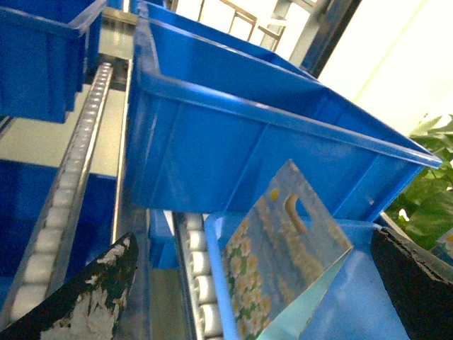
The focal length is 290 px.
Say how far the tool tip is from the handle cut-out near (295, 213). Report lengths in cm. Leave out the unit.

16.5

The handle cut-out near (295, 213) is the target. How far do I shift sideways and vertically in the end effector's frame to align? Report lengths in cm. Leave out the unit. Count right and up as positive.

4.7, -9.0

